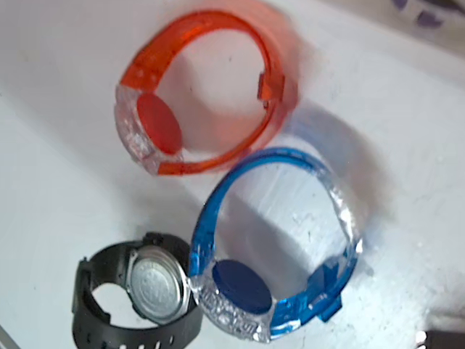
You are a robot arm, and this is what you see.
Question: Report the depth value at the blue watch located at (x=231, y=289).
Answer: approximately 21 cm

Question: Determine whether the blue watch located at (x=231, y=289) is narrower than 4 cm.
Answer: no

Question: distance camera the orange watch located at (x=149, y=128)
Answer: approximately 21 cm

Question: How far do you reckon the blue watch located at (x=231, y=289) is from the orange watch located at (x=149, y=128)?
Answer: approximately 7 cm

